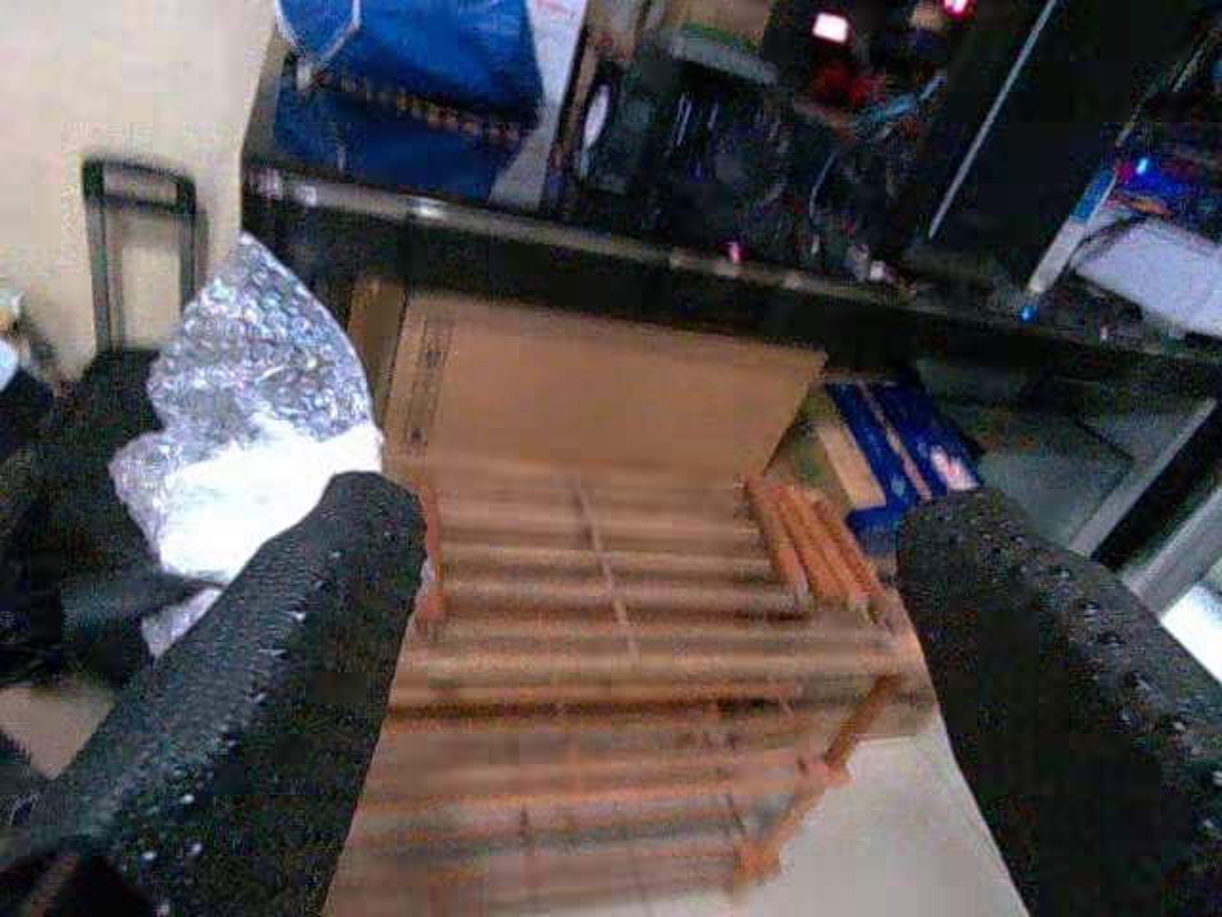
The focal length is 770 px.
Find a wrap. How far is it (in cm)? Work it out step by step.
Pixel: (251, 430)
Endpoints: (118, 496), (341, 331)
Size in the image = √((341 - 118)² + (496 - 331)²) = 277 px
Physical size ≈ 9.5 cm
Depth = focal length · physical size / size in the image = 770 · 9.5 / 277 = 26.4 cm
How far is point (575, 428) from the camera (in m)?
0.794
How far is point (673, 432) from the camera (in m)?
0.836
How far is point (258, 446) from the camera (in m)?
0.251
